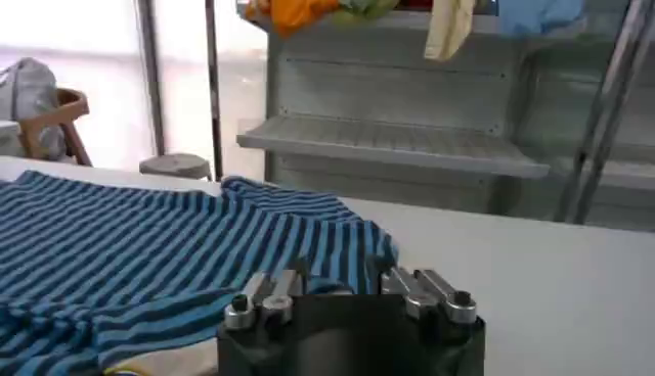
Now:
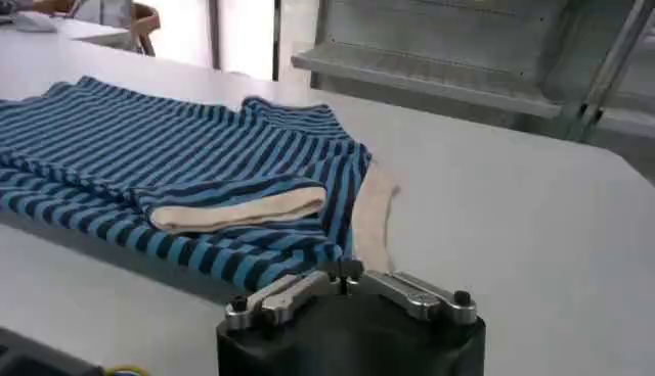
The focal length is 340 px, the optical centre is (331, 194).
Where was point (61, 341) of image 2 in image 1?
out of view
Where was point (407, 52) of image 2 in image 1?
[367, 119]
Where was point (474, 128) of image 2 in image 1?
[487, 224]
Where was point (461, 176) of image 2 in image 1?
[519, 352]
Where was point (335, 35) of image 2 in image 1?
[286, 106]
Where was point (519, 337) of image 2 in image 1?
out of view
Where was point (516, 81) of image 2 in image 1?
[488, 139]
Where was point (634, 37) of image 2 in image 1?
[618, 86]
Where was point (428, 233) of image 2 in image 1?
out of view
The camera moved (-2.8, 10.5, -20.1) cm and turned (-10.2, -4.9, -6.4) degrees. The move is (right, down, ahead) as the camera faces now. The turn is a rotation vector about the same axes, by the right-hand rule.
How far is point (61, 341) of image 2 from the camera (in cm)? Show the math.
Same point in image 1: out of view, so can't triangulate
Depth ~ 19.7 cm
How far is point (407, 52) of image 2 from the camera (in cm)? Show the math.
Same point in image 1: (367, 119)
Lens distortion: small
Corrected for the turn = (367, 119) rotated by (10.2, 4.9, 6.4) degrees = (412, 57)
Shift in x = 412 - 407 = 5 px, too small to triangulate
Depth ~ 143.0 cm
